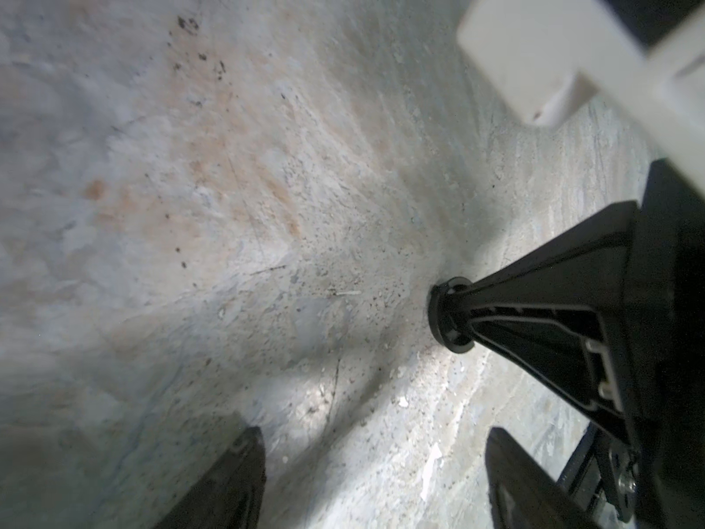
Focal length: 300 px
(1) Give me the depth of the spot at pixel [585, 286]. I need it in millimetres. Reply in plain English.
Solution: It's 89 millimeters away.
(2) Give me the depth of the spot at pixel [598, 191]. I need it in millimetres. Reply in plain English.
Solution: It's 274 millimeters away.
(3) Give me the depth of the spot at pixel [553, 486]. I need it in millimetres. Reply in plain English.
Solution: It's 65 millimeters away.
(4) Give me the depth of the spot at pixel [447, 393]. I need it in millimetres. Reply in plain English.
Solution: It's 148 millimeters away.
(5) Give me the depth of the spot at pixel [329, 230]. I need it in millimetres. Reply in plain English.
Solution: It's 123 millimeters away.
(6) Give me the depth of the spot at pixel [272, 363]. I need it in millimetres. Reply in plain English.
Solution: It's 107 millimeters away.
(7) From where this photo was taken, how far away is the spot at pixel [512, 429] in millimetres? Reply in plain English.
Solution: Maybe 171 millimeters.
